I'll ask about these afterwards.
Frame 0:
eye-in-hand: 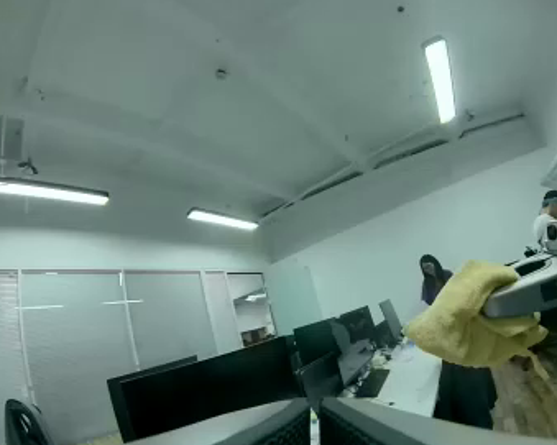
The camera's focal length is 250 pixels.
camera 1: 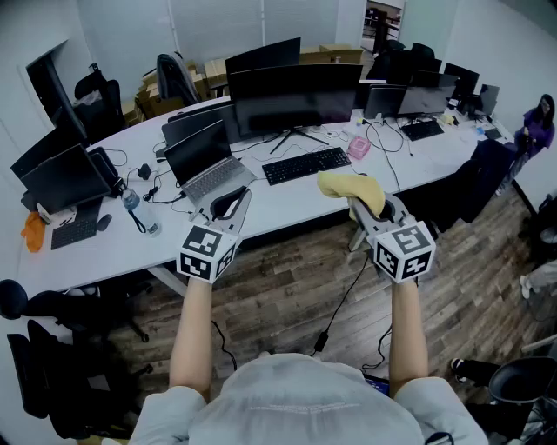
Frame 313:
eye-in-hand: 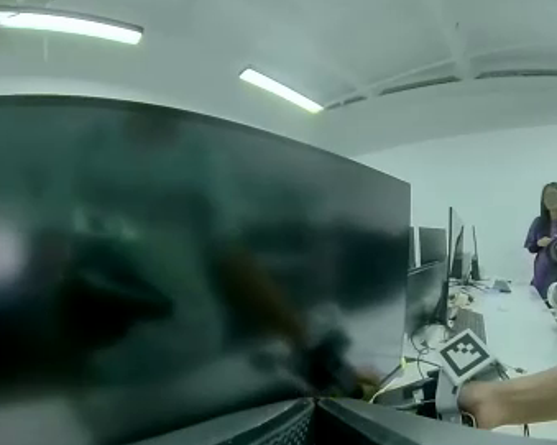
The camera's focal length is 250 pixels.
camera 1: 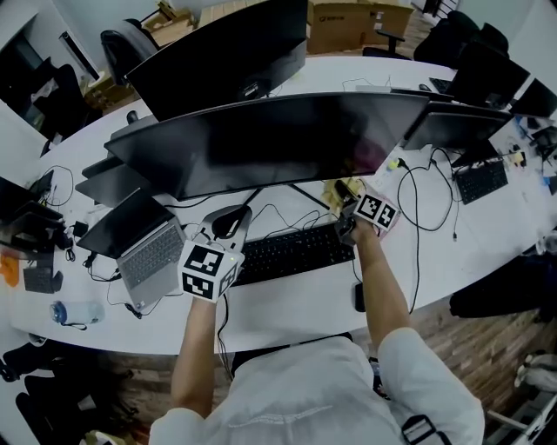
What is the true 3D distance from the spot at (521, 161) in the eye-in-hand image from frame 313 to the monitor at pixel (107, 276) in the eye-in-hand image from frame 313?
The segment joining the spot at (521, 161) in the eye-in-hand image from frame 313 and the monitor at pixel (107, 276) in the eye-in-hand image from frame 313 has a length of 3.87 m.
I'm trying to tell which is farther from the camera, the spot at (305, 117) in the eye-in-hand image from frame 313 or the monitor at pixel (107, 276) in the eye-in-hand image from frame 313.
Of the spot at (305, 117) in the eye-in-hand image from frame 313 and the monitor at pixel (107, 276) in the eye-in-hand image from frame 313, the camera is farther from the spot at (305, 117) in the eye-in-hand image from frame 313.
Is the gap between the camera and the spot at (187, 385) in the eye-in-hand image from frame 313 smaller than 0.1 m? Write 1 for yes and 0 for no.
0
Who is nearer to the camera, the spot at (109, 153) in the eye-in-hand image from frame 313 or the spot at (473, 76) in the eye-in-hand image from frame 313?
For the spot at (109, 153) in the eye-in-hand image from frame 313 versus the spot at (473, 76) in the eye-in-hand image from frame 313, closer to the camera is the spot at (109, 153) in the eye-in-hand image from frame 313.
